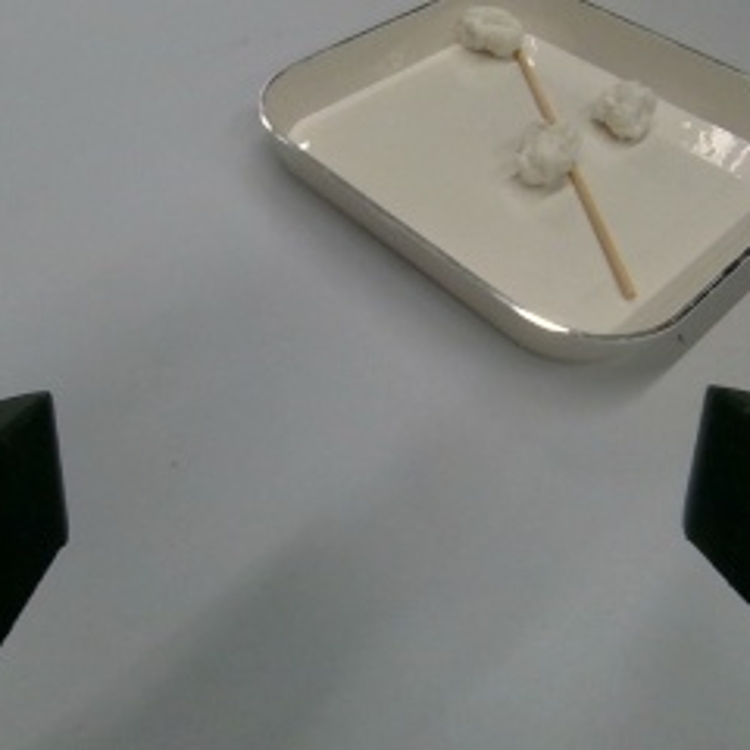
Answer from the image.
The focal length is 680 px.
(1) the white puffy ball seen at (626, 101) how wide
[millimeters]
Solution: 19 millimeters
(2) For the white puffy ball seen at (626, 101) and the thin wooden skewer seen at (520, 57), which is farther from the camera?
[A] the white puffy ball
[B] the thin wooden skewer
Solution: B
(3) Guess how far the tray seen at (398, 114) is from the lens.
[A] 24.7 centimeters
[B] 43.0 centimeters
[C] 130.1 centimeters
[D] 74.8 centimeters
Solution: A
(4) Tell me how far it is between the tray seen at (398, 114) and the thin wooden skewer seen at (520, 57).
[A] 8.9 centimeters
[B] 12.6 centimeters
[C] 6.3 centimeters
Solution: C
